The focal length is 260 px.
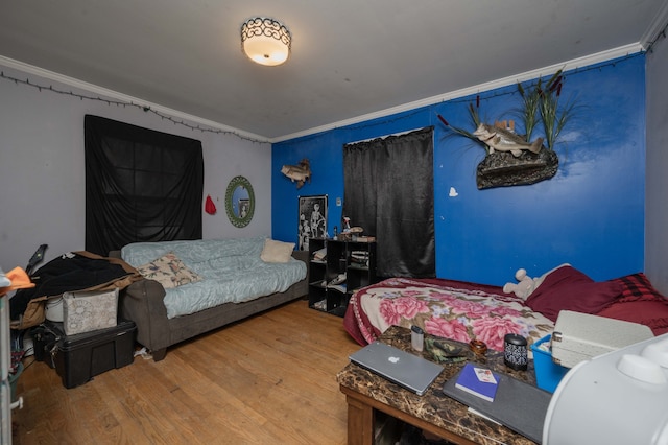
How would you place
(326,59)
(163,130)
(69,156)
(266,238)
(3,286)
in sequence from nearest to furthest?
(3,286)
(326,59)
(69,156)
(163,130)
(266,238)

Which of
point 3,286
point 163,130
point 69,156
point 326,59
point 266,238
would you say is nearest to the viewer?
point 3,286

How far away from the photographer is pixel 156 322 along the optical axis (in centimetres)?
218

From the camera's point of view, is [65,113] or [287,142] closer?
[65,113]

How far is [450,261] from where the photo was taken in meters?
2.92

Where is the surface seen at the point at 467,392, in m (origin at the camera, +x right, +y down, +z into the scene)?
(0.50, 0.64, 0.97)

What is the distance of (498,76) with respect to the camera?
254 centimetres

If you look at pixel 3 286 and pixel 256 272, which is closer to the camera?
pixel 3 286

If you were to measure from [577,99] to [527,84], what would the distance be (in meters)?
0.43

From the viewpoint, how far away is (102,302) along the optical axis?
6.74ft

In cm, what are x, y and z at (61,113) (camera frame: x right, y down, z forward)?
(-270, -108, 256)

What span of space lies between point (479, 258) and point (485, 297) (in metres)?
0.60

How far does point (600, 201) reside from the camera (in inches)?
86.4

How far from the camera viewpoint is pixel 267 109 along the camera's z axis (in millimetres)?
3271

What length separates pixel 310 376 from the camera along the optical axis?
6.54 feet

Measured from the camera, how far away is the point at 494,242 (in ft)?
8.74

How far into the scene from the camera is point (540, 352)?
99 centimetres

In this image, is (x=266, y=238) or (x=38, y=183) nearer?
(x=38, y=183)

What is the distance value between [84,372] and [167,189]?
205 cm

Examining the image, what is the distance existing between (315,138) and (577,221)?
3.28 metres

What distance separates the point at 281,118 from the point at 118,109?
6.02 ft

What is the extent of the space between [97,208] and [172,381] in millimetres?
2047

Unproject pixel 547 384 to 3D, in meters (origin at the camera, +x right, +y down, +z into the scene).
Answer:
(0.81, 0.61, 0.98)
